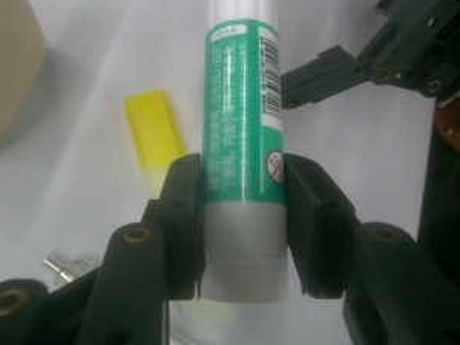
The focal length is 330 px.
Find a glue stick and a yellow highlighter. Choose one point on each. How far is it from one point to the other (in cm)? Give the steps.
Glue stick: at (244, 210), depth: about 8.7 cm
Yellow highlighter: at (149, 117), depth: about 16.9 cm
Offset in the image plane: about 5.3 cm
Depth offset = 16.9 - 8.7 = 8.2 cm
Distance = sqrt(offset in the image plane^2 + depth offset^2) = sqrt(5.3^2 + 8.2^2) = 9.8 cm
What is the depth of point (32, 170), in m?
0.166
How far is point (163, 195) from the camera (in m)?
0.083
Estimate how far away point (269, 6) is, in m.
0.103
